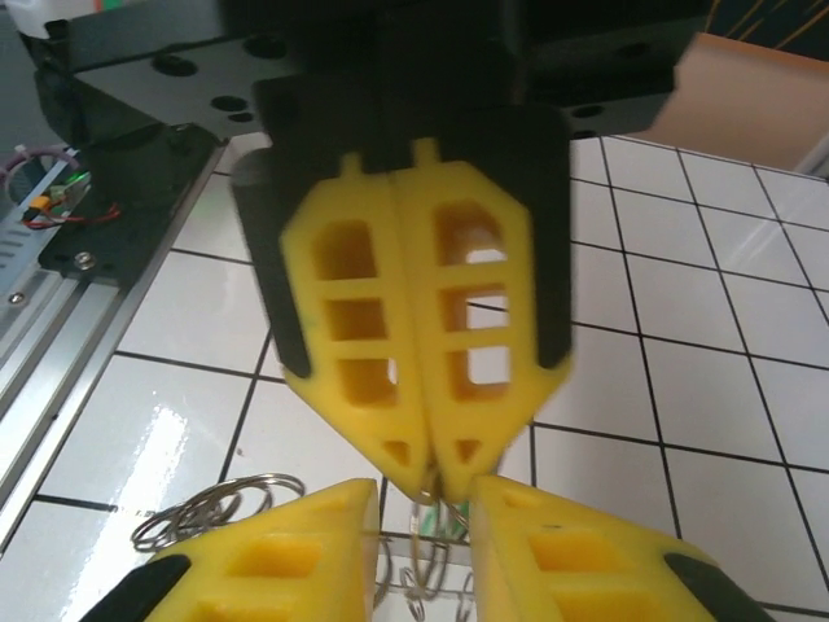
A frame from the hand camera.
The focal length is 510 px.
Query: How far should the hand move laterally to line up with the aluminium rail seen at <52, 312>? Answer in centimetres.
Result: 26.1cm left
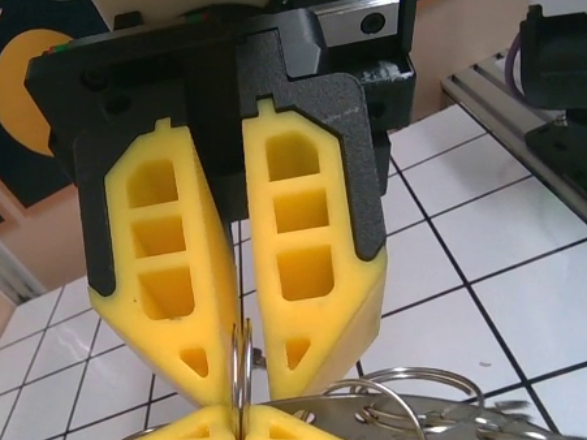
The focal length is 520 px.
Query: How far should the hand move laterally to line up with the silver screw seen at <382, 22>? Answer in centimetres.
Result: 3.6cm right
